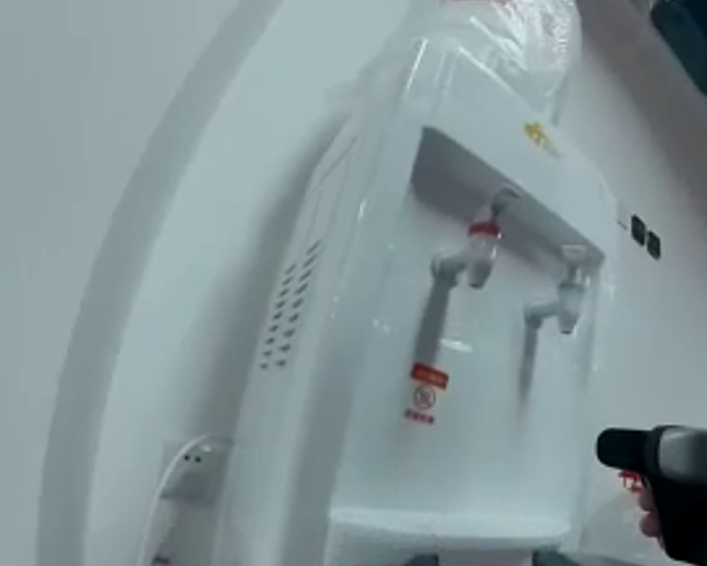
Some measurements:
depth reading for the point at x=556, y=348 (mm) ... 351
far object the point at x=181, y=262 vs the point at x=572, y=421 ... point at x=181, y=262
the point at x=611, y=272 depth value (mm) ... 382
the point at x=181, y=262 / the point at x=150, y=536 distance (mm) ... 420
